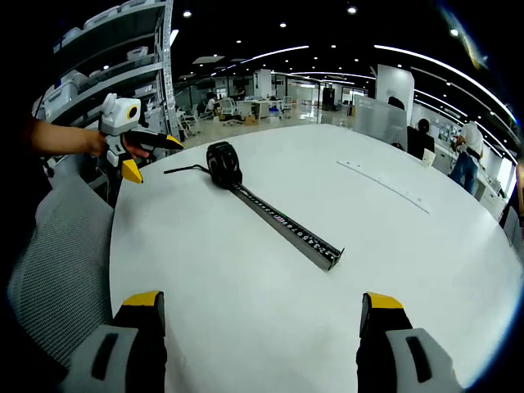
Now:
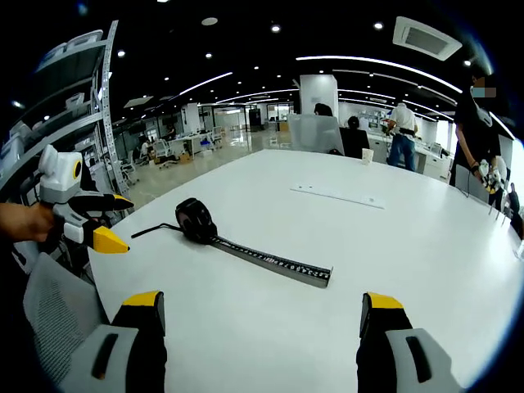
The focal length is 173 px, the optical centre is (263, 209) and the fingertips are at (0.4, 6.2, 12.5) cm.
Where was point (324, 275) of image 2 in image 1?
[330, 256]
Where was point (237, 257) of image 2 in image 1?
[250, 208]
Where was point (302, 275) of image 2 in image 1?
[307, 247]
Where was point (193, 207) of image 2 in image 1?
[222, 149]
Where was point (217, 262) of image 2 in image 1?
[229, 208]
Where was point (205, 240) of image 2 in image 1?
[227, 185]
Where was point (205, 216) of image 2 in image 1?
[231, 160]
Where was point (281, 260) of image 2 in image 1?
[291, 223]
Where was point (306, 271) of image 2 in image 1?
[313, 243]
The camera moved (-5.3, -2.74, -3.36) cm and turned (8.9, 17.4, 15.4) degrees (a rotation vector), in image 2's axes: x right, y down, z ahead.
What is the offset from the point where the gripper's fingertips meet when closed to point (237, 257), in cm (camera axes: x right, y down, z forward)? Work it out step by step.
In image 1: (250, 208)
Lens distortion: small
Without the rotation = (250, 208) rotated by (-8.9, -17.4, -15.4) degrees = (198, 247)
Parallax in x = 198 - 237 = -39 px
Pixels from centre = 198 - 263 = -65 px
Depth = (focal length · move right - pixels from centre · move ahead) / parallax = (173 · (-5.3) - (-65) · (-3.36)) / (-39) = (-916.9 - 218.4) / (-39) = -1135.3 / (-39) = 29.1 cm
Right of the camera ≈ -4.5 cm
Down from the camera ≈ 8.4 cm
From the fingertips = (right, down, depth) - fingertips = (-4.5, 8.4, 29.1) - (0.4, 6.2, 12.5) = (-4.9, 2.2, 16.6) cm
If I closed now, would that point be between the fingertips? no
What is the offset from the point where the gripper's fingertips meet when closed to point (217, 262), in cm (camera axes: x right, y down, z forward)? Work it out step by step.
In image 1: (229, 208)
Lens distortion: small
Without the rotation = (229, 208) rotated by (-8.9, -17.4, -15.4) degrees = (174, 254)
Parallax in x = 174 - 217 = -43 px
Pixels from centre = 174 - 263 = -89 px
Depth = (focal length · move right - pixels from centre · move ahead) / parallax = (173 · (-5.3) - (-89) · (-3.36)) / (-43) = (-916.9 - 299.04) / (-43) = -1215.94 / (-43) = 28.3 cm
Right of the camera ≈ -8.1 cm
Down from the camera ≈ 9.2 cm
From the fingertips = (right, down, depth) - fingertips = (-8.1, 9.2, 28.3) - (0.4, 6.2, 12.5) = (-8.5, 3.0, 15.8) cm
If I closed now, would that point be between the fingertips? no
